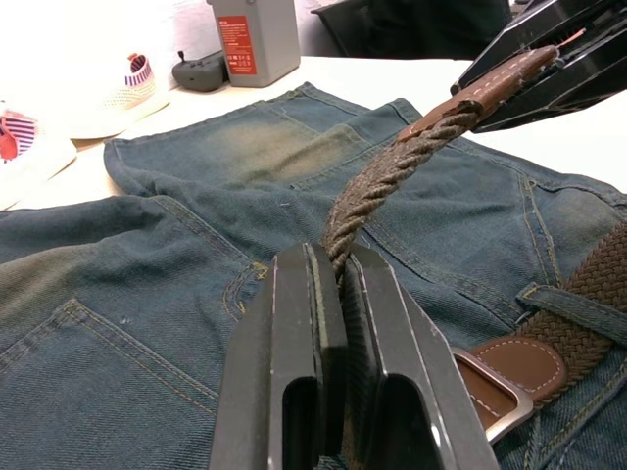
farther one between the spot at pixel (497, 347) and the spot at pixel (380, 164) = The spot at pixel (497, 347)
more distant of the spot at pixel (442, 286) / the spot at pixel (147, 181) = The spot at pixel (147, 181)
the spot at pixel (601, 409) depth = 15 centimetres
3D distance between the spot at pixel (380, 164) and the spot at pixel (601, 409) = 15 centimetres
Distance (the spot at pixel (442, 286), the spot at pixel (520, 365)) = 7 centimetres
